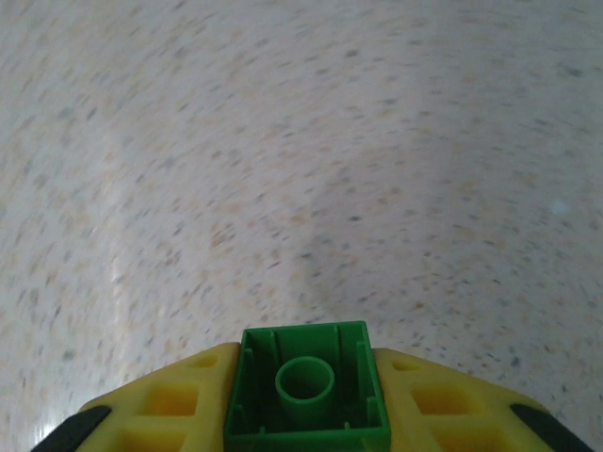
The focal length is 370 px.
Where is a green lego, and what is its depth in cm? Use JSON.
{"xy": [306, 381], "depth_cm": 8.8}
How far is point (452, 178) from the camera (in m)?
0.16
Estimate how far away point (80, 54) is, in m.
0.15
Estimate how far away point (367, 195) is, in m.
0.16
